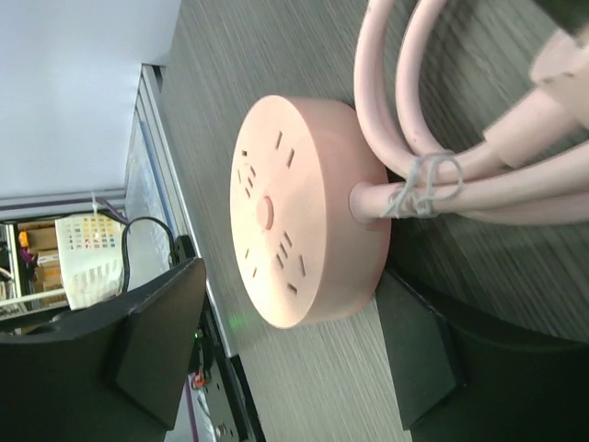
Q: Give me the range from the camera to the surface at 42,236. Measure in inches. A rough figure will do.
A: Approx. 134 inches.
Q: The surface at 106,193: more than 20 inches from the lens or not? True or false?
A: True.
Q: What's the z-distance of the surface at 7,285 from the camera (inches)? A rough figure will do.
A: Approx. 124 inches.
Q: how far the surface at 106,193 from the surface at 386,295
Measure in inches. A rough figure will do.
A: Approx. 25 inches.
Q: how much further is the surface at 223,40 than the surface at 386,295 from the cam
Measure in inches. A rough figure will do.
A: Approx. 4 inches.
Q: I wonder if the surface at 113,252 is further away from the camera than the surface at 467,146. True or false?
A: True.
